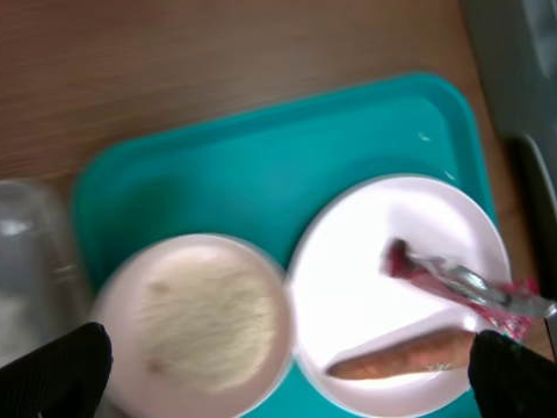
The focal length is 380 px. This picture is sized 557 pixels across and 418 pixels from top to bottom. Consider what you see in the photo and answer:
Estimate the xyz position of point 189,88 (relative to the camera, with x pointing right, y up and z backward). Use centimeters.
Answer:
(-6.3, 8.6, -27.1)

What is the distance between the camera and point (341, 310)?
294 mm

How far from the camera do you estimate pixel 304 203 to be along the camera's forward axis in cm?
28.9

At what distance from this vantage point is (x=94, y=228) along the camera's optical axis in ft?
0.84

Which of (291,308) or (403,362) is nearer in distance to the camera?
(291,308)

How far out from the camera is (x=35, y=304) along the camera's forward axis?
0.808 ft

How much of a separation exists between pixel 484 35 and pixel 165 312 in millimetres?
328

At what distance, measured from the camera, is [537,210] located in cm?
31.9

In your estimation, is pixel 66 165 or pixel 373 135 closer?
pixel 66 165

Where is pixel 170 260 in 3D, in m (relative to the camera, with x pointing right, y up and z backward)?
(-0.075, -0.036, -0.263)

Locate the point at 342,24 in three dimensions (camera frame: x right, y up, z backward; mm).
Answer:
(50, 143, -290)

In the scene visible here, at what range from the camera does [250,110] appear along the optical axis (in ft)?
0.92

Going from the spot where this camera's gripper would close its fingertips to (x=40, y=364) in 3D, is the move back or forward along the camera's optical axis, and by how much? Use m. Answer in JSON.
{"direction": "back", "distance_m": 0.023}

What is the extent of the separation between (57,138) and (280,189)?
15.6 centimetres

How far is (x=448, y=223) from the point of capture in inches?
12.08

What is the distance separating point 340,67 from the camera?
0.29 m

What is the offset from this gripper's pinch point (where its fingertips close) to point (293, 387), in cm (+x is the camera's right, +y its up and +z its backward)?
(0.9, -10.5, -19.8)

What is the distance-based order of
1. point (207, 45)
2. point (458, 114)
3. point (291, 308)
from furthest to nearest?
point (458, 114), point (207, 45), point (291, 308)

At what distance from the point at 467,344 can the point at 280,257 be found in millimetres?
161

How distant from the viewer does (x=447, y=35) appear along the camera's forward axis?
0.31 metres

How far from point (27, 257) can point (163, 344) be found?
0.344 ft

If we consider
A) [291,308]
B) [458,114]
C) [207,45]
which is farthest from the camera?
[458,114]

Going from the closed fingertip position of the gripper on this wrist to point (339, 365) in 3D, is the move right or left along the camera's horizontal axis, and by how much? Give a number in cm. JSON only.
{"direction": "right", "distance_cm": 4.5}

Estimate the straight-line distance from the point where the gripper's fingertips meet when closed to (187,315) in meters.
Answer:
0.19

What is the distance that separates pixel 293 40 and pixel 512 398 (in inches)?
10.59

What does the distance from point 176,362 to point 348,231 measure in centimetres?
15.6
